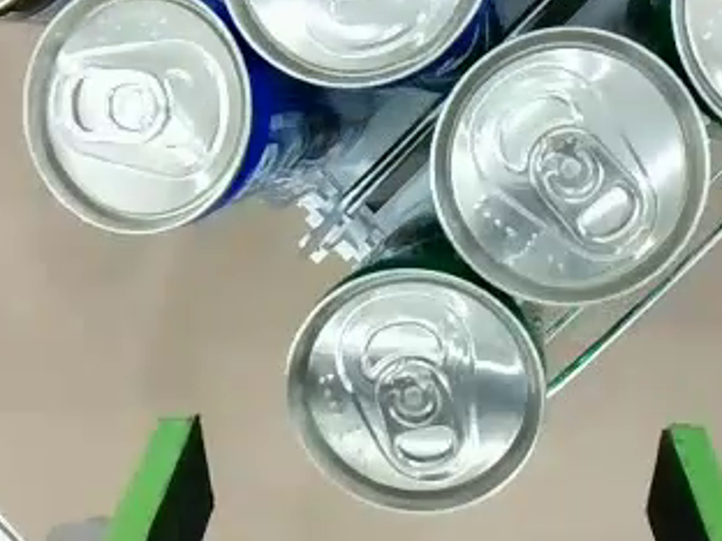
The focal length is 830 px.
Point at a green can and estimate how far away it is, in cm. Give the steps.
Location: (413, 364)
Edge pixels: (330, 294), (508, 476)
Size in the image = √((508 - 330)² + (476 - 294)²) = 255 px
True size ≈ 5.2 cm
Depth = focal length × true size / size in the image = 830 × 5.2 / 255 = 16.9 cm
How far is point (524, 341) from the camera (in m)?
0.157
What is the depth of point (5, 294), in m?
0.330
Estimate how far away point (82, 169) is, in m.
0.166
